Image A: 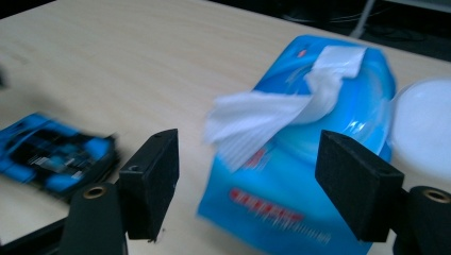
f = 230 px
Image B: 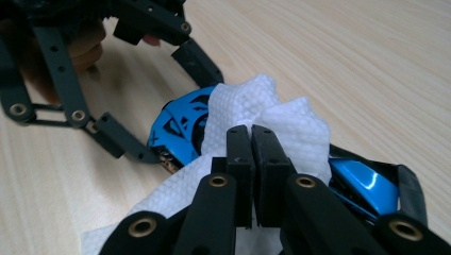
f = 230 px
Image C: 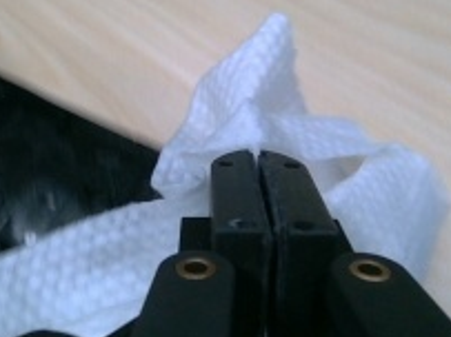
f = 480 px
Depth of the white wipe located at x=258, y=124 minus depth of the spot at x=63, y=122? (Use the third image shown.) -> -39 millimeters
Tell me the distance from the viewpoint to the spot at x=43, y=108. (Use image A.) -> 286 millimeters
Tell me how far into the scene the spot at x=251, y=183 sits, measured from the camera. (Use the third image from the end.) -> 150 millimeters
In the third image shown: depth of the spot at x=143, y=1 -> 212 millimeters
